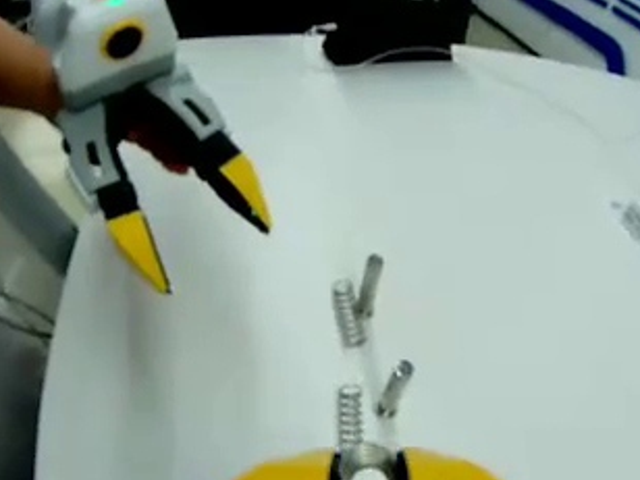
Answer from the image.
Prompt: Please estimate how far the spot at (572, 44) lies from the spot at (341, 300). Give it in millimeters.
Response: 3154

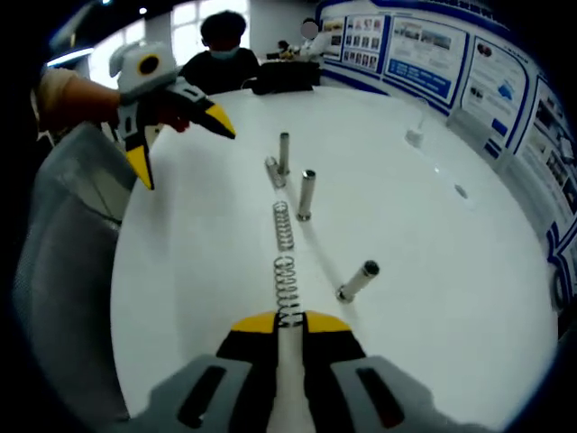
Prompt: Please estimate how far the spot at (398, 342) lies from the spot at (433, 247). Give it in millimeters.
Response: 130

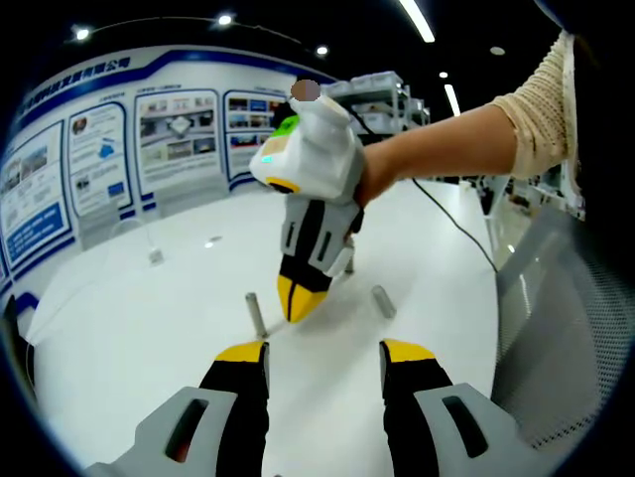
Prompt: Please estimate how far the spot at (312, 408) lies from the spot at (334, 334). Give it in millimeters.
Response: 93

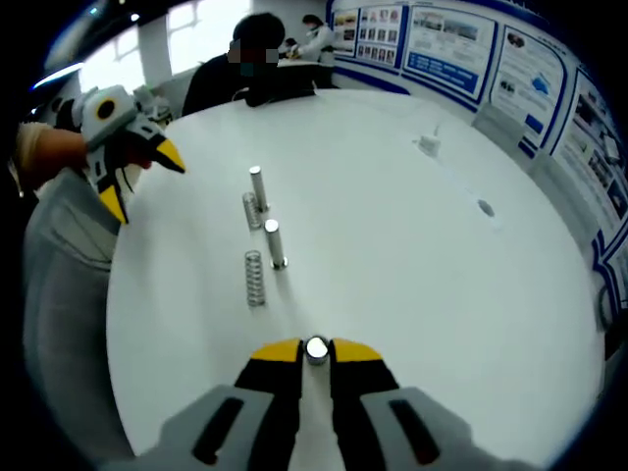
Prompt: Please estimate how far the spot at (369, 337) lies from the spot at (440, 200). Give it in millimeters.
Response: 231

